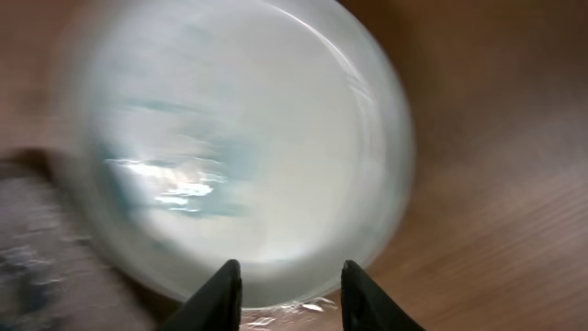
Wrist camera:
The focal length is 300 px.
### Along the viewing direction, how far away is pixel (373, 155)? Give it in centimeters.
17

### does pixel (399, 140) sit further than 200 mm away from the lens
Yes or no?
no

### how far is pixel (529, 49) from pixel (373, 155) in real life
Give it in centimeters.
10

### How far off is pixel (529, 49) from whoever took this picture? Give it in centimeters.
15

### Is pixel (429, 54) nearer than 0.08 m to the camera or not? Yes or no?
no

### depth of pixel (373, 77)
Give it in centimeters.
16

